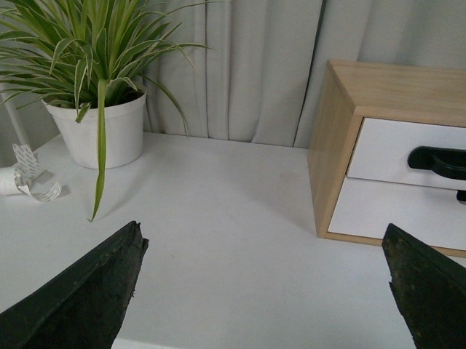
Lateral offset direction of the handle near (447, 163) relative to the TCP: left or right?
right
For the drawer near (386, 143), what's the left/right correction for the gripper (cm)?
right: 17.2
remaining end effector advance to the drawer near (386, 143) (cm)?
23.7
